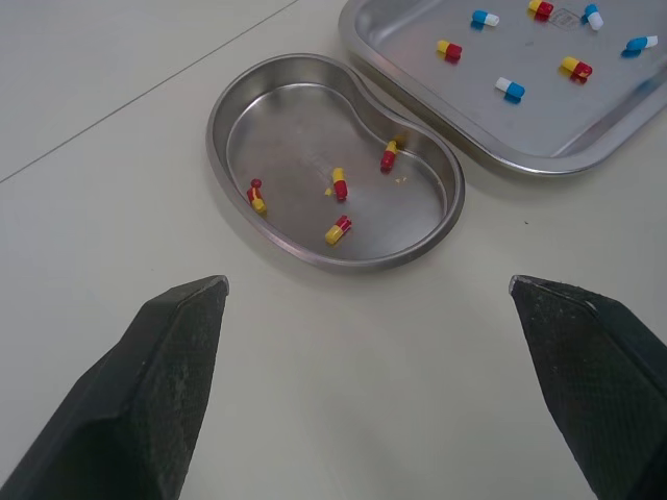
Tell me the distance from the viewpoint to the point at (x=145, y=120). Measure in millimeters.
Maybe 299 millimeters.
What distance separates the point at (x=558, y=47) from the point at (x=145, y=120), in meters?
Around 0.306 meters, point to point.
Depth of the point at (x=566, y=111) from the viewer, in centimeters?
The depth is 27.2 centimeters.
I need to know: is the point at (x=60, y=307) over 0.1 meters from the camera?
yes
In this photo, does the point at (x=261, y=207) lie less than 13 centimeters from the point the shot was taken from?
no
